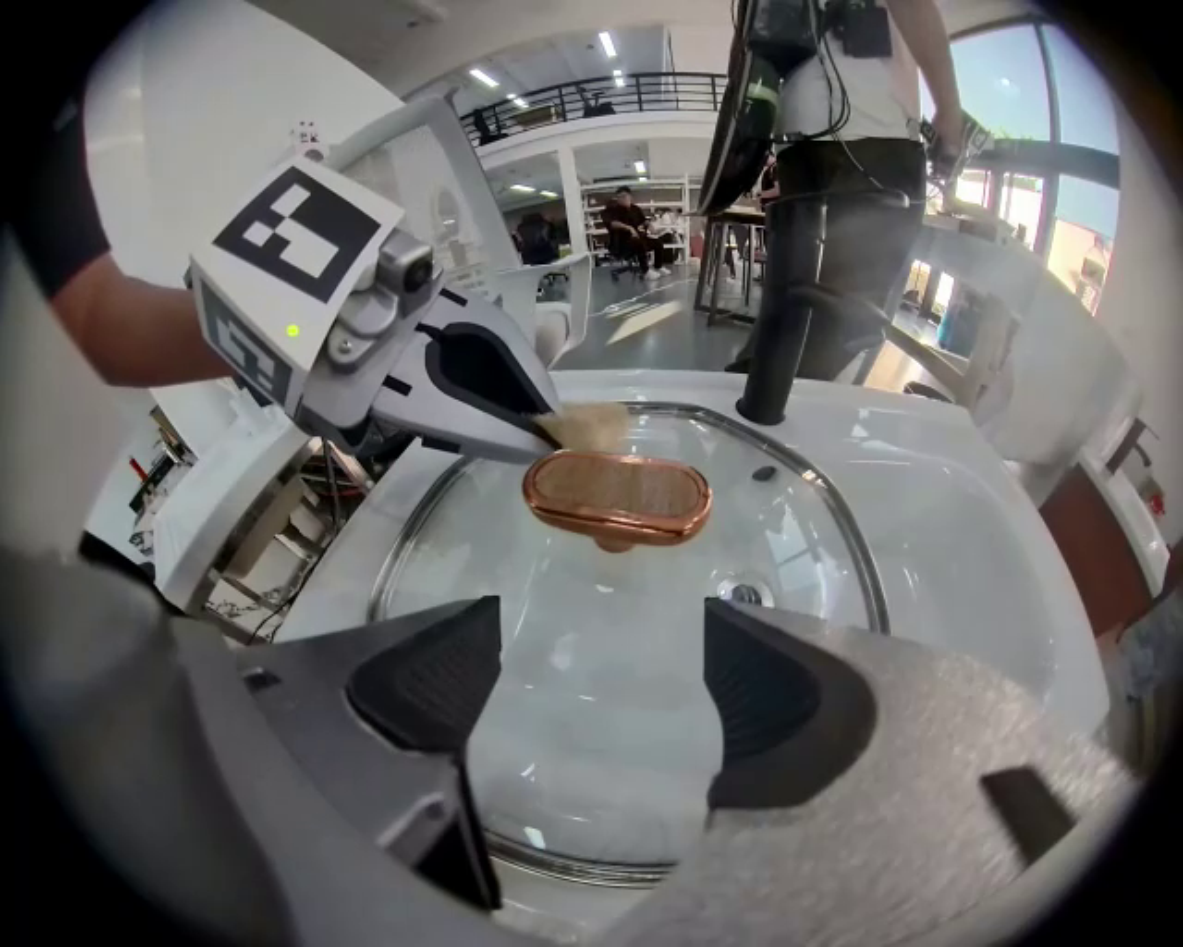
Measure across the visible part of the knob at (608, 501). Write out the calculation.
Physical size ≈ 7.4 cm
Edges: (523, 490), (710, 514)
Size in pixels = √((710 - 523)² + (514 - 490)²) = 189 px
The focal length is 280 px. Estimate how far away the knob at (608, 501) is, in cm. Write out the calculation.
Depth = focal length · physical size / size in pixels = 280 · 7.4 / 189 = 11.0 cm
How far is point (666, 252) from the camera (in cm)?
335.5
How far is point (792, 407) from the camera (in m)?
0.247
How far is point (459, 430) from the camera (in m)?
0.126
